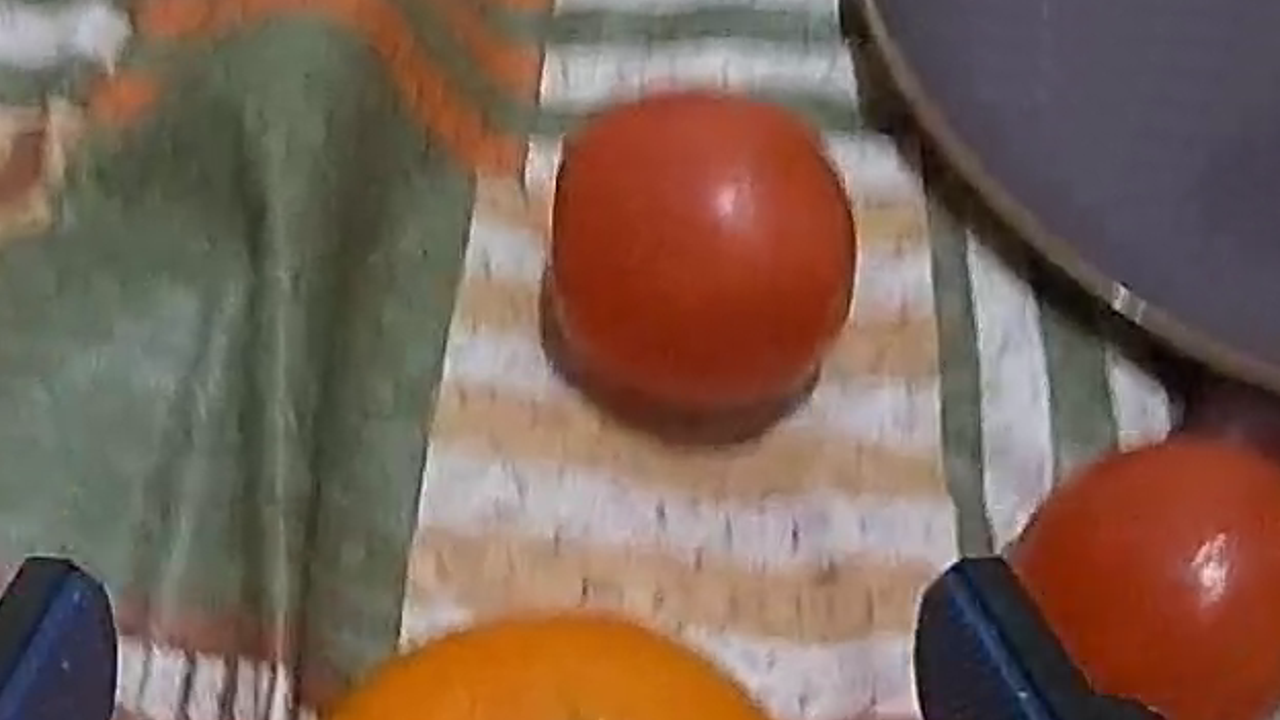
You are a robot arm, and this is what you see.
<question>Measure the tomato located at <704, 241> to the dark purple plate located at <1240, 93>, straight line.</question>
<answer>Approx. 15.5cm</answer>
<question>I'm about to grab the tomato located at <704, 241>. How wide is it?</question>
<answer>Approx. 4.6cm</answer>
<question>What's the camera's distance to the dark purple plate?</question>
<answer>Approx. 24.8cm</answer>
